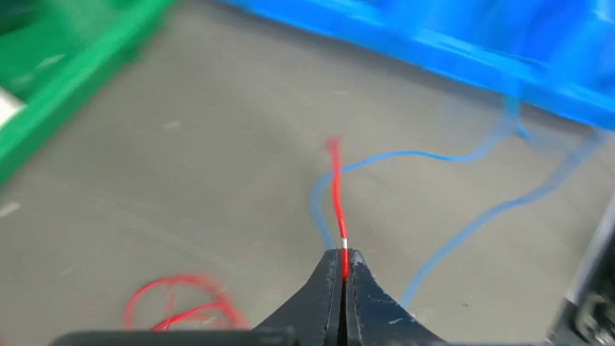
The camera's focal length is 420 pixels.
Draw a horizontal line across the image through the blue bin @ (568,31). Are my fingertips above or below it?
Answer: Below
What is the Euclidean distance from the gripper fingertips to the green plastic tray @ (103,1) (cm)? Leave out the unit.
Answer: 27.8
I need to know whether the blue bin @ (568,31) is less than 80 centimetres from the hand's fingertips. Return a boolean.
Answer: True
